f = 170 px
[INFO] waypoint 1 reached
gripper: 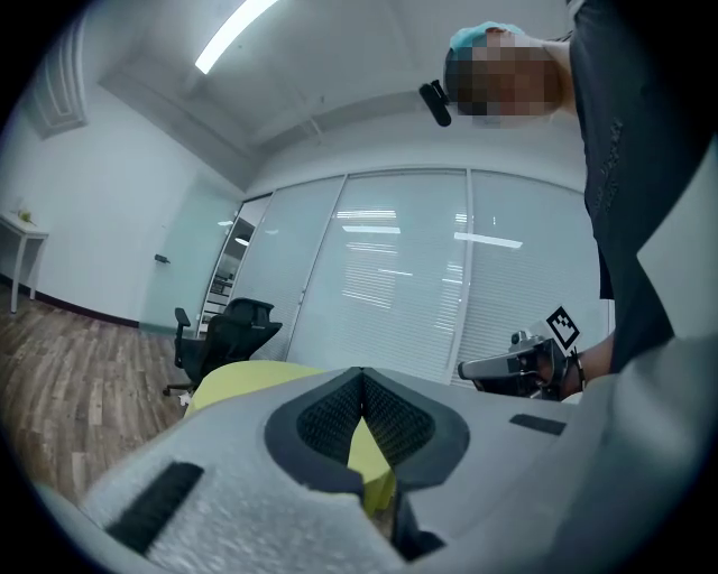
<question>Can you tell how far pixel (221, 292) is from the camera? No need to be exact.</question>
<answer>Pixel (221, 292) is at a depth of 2.3 meters.</answer>
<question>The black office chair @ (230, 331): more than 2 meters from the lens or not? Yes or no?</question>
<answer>No</answer>
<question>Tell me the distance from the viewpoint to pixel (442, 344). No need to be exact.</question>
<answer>Relative to the camera, pixel (442, 344) sits at a depth of 0.9 meters.</answer>
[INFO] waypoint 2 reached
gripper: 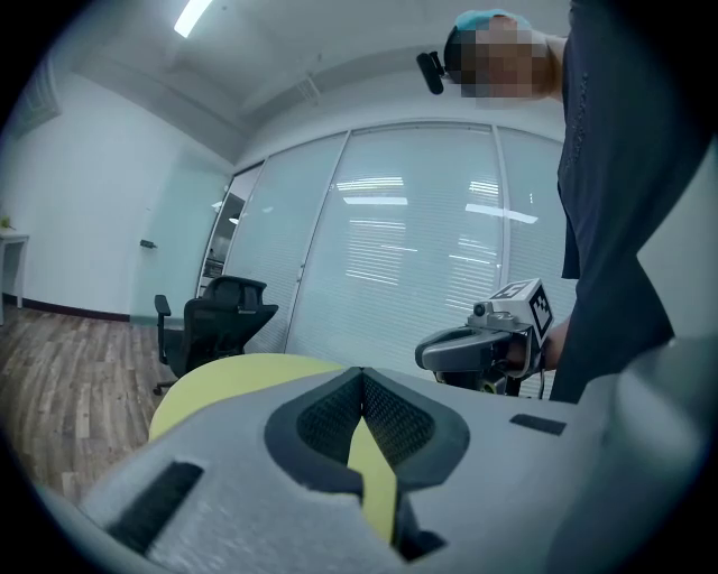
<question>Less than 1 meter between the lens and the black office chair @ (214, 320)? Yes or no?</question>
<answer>Yes</answer>
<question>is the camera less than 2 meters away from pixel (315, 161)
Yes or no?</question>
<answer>Yes</answer>
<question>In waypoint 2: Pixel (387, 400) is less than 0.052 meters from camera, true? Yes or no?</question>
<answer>No</answer>
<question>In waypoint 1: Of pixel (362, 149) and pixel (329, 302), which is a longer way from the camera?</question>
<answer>Of the pair pixel (362, 149) and pixel (329, 302), the one farther out is pixel (362, 149).</answer>
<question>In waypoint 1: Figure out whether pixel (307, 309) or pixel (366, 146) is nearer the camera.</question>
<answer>Of pixel (366, 146) and pixel (307, 309), nearest the camera position is pixel (307, 309).</answer>
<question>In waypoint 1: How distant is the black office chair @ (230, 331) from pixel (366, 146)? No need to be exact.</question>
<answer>A string stretched from pixel (366, 146) to the black office chair @ (230, 331) would measure 2.2 meters.</answer>
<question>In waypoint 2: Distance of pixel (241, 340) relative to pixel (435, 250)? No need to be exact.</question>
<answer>The 3D distance between pixel (435, 250) and pixel (241, 340) comes to 1.2 meters.</answer>
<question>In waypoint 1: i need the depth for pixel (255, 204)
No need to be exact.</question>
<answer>The depth of pixel (255, 204) is 2.3 meters.</answer>
